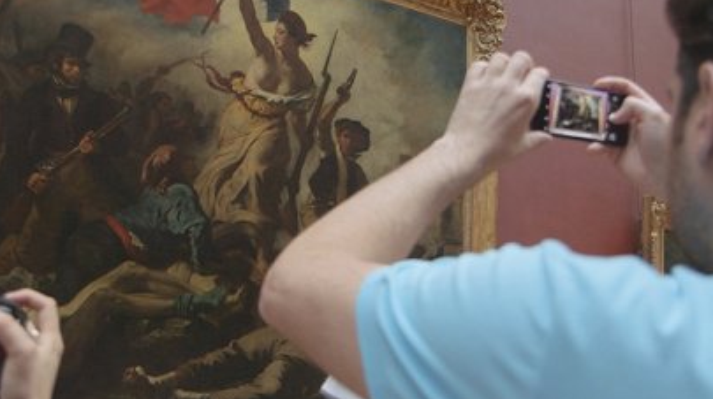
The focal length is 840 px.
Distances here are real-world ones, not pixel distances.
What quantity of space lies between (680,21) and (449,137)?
37 centimetres

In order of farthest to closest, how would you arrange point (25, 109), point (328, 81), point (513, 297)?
point (328, 81)
point (25, 109)
point (513, 297)

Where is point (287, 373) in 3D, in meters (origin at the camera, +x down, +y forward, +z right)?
(0.77, 3.76, -0.31)

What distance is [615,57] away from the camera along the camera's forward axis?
17.4 ft

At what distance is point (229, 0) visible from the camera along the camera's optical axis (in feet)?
12.3

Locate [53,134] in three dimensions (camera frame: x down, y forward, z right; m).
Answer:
(-0.25, 3.24, -1.19)

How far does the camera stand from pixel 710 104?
107cm

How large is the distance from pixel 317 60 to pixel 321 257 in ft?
9.95

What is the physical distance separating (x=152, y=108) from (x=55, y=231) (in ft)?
2.16

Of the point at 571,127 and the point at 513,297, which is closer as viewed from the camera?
the point at 513,297

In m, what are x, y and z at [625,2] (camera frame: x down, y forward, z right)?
(-1.27, 5.43, 1.73)

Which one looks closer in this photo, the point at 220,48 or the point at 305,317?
the point at 305,317

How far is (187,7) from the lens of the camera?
3.64 metres

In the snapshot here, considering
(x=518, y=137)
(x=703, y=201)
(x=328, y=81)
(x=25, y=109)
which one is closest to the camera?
(x=703, y=201)

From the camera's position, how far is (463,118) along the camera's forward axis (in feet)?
4.45

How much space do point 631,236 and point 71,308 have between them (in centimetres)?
334

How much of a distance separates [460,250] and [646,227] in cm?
144

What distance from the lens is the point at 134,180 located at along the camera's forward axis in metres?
3.42

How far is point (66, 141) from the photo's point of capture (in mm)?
3266

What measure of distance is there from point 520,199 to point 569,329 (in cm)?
393

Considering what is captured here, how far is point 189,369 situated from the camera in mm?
3484

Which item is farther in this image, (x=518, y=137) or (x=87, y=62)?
(x=87, y=62)

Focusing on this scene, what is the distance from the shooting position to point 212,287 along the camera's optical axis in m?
3.58
